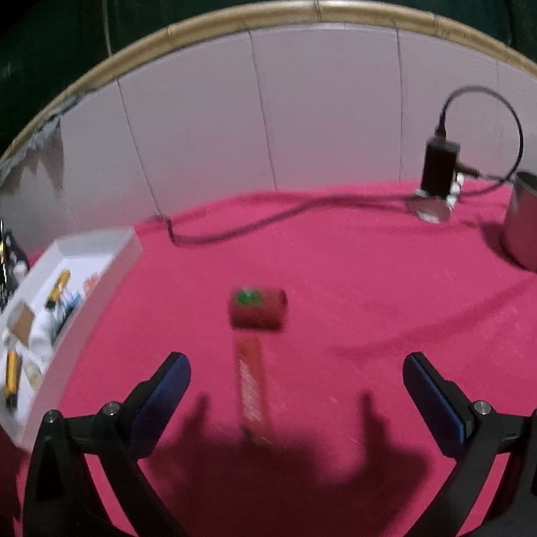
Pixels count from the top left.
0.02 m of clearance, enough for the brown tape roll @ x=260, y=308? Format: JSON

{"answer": false}

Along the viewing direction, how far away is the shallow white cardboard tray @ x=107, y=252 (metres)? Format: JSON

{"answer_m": 0.308}

